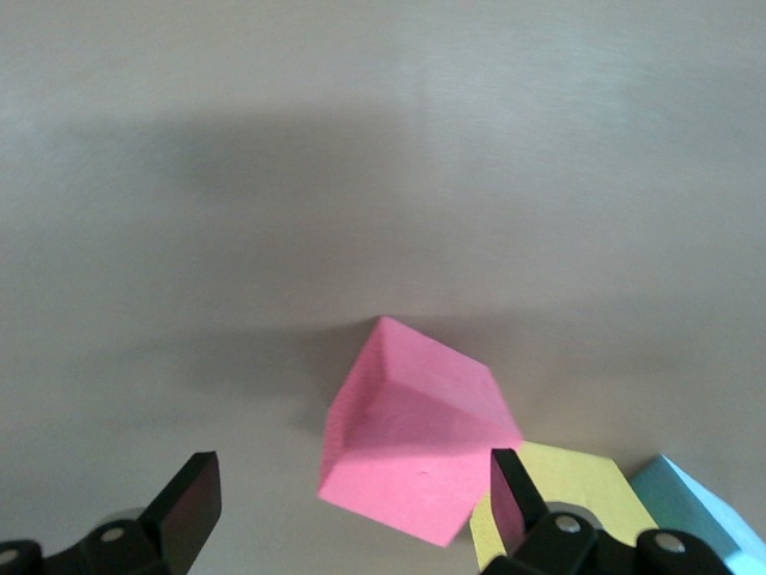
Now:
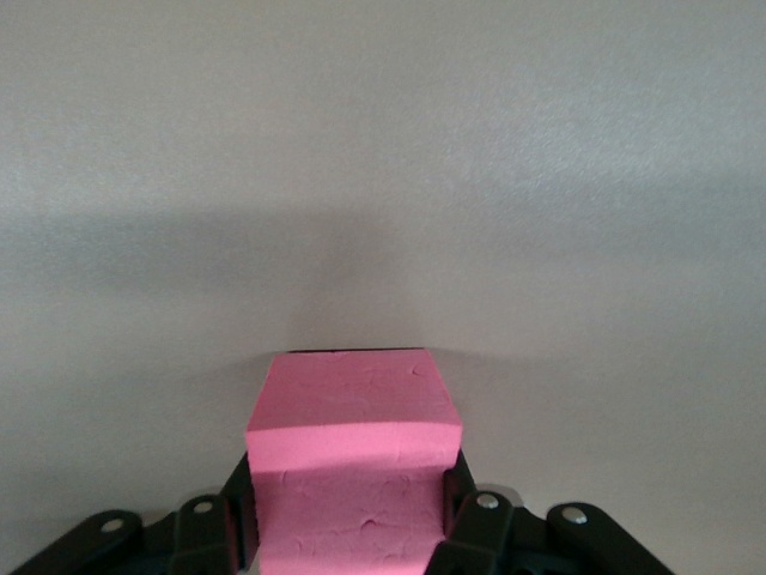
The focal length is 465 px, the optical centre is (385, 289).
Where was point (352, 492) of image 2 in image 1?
out of view
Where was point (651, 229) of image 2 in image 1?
[9, 313]
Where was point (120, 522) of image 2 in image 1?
on the gripper
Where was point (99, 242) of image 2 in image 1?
out of view
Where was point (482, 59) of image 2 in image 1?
out of view
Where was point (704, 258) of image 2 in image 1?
[61, 334]
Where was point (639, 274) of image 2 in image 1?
[14, 346]
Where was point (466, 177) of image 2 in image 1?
out of view
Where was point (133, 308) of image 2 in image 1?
out of view
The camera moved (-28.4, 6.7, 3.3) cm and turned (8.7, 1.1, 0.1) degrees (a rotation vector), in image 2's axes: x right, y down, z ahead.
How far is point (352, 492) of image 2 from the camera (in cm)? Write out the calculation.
In image 1: out of view, so can't triangulate
Estimated depth: about 12.6 cm
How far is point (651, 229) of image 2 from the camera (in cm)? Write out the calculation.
In image 1: (9, 313)
Lens distortion: small
Corrected for the turn = (9, 313) rotated by (-8.7, -1.1, -0.1) degrees = (-14, 387)
Shift in x = -14 - 651 = -665 px
Pixels from centre = -14 - 385 = -399 px
Depth = (focal length * move right - pixels from centre * move ahead) / shift = (465 * (-28.4) - (-399) * 3.3) / (-665) = (-13206 - (-1316.7)) / (-665) = -11889.3 / (-665) = 17.9 cm
